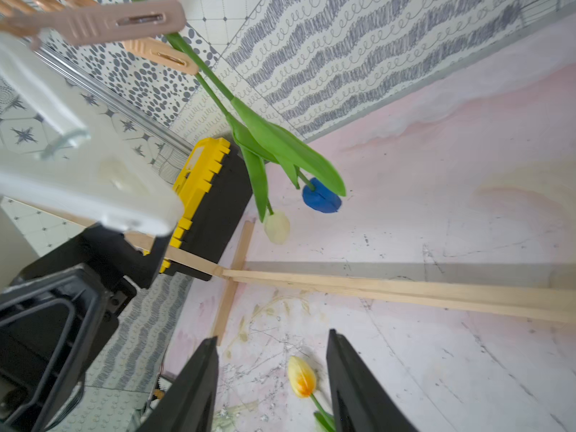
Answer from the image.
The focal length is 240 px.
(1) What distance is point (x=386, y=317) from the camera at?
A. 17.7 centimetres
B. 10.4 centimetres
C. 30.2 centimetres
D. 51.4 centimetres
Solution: C.
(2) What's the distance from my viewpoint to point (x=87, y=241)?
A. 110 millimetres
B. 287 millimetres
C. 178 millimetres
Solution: C.
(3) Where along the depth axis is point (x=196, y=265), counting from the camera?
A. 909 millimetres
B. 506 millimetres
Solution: B.
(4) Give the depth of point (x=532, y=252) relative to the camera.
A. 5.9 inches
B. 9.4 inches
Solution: B.
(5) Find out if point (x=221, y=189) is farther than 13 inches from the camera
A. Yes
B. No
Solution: A.
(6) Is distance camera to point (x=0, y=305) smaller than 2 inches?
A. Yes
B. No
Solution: B.
